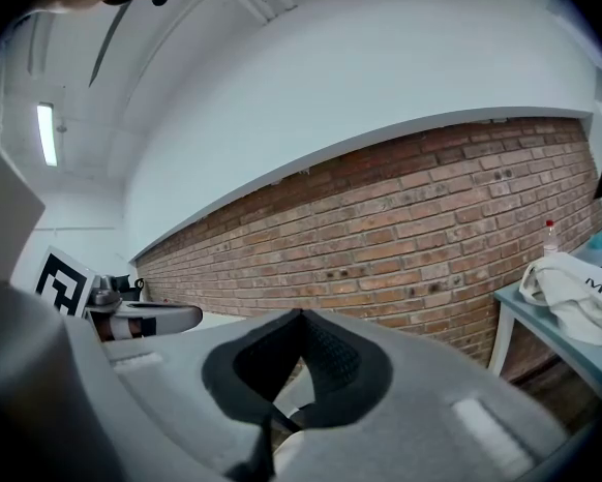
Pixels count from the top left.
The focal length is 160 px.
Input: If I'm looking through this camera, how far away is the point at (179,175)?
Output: Roughly 78.9 centimetres from the viewpoint.
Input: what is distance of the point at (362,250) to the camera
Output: About 59.1 centimetres.
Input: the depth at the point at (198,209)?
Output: The depth is 75.8 centimetres.
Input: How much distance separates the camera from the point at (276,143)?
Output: 53.4 centimetres, roughly.
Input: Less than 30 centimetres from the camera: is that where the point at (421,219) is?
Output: no
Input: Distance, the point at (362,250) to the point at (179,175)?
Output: Around 111.3 centimetres.
